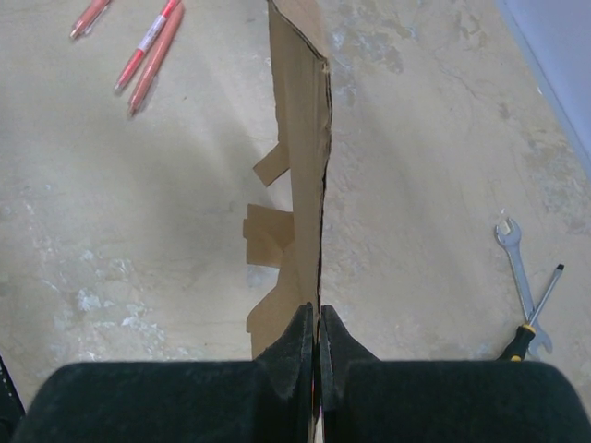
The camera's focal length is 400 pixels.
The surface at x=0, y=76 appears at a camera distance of 44 cm.
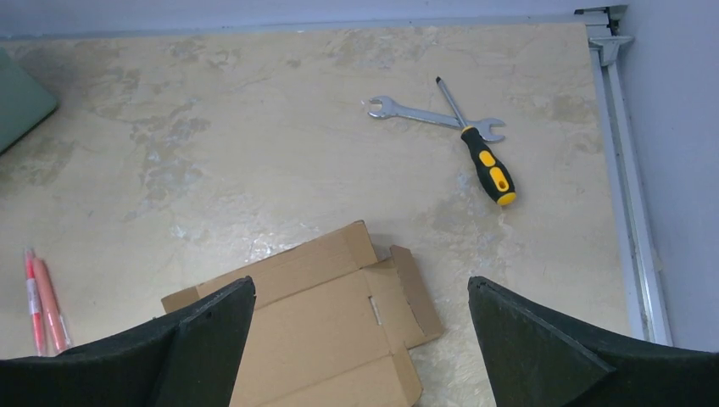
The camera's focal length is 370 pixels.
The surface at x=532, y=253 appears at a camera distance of 37 cm.
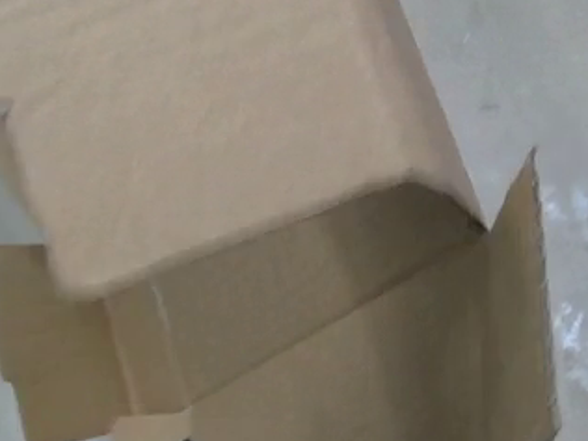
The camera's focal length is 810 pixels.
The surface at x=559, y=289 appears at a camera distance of 39 cm.
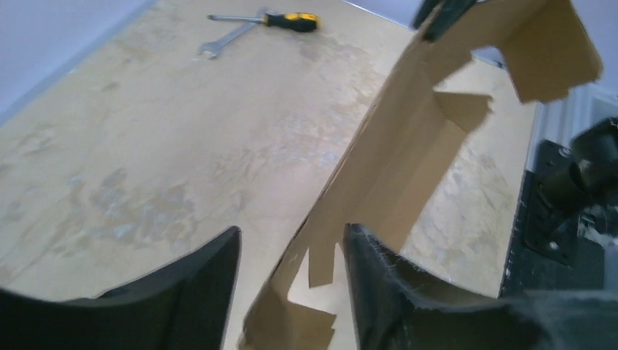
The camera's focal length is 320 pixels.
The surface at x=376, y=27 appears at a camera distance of 61 cm.
